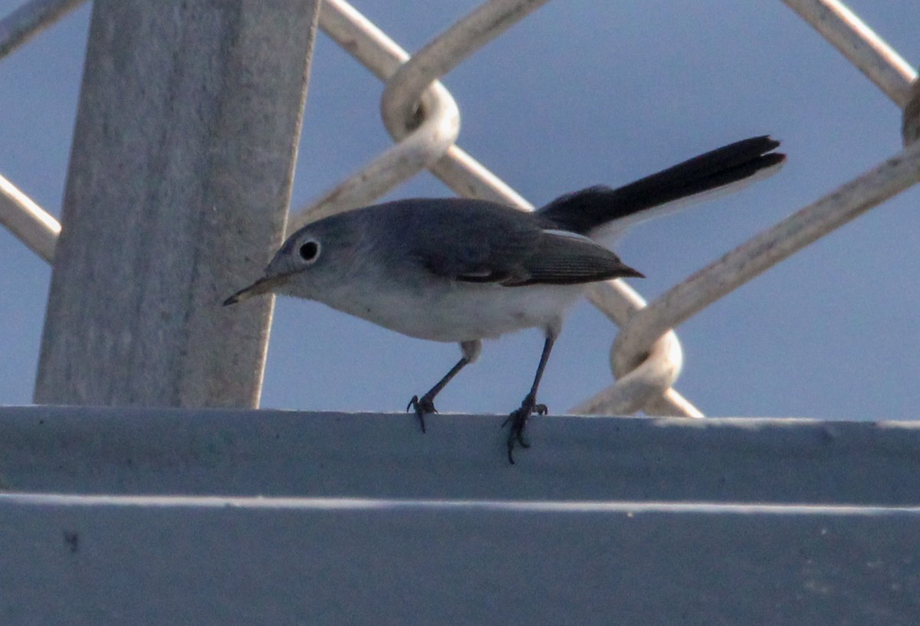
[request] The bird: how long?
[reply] 10.7 cm end to end.
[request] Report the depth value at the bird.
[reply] Roughly 33.4 cm from the viewpoint.
